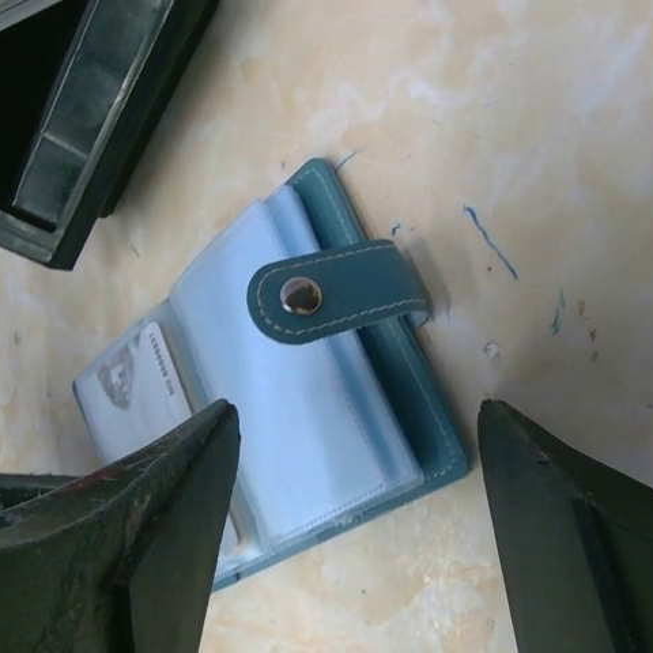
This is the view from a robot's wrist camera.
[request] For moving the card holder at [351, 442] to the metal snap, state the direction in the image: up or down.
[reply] up
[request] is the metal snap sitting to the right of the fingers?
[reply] no
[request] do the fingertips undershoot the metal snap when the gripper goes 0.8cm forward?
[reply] yes
